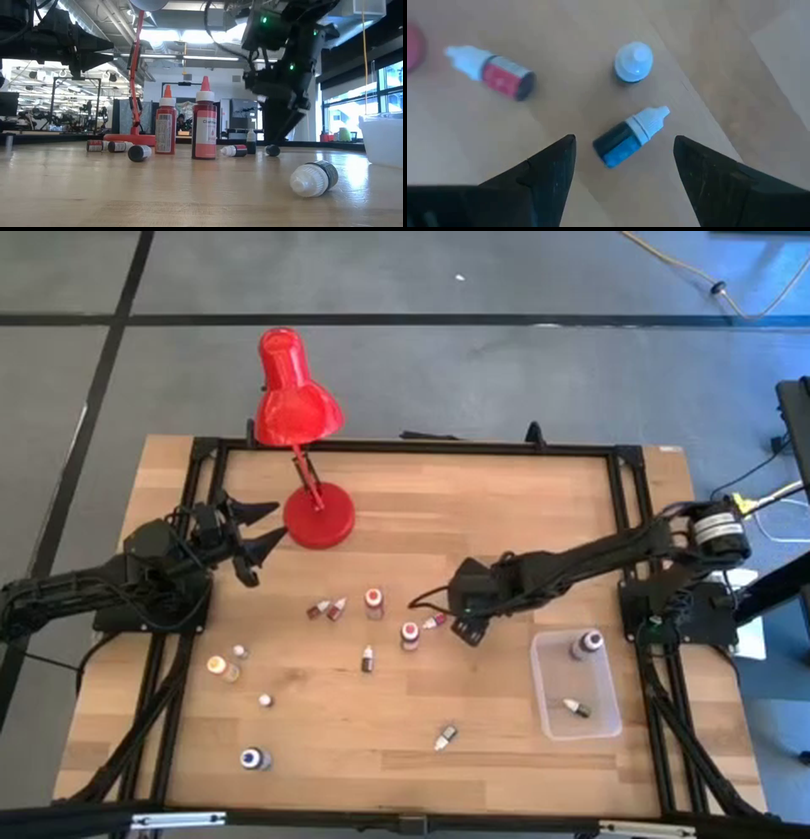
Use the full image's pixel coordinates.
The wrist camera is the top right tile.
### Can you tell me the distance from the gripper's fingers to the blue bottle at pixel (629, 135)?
9 millimeters

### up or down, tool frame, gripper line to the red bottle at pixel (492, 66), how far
up: 41 millimeters

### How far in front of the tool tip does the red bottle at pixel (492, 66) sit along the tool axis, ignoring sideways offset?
16 millimeters

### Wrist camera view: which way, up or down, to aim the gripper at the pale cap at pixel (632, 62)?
up

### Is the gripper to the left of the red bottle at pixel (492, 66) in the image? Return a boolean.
false

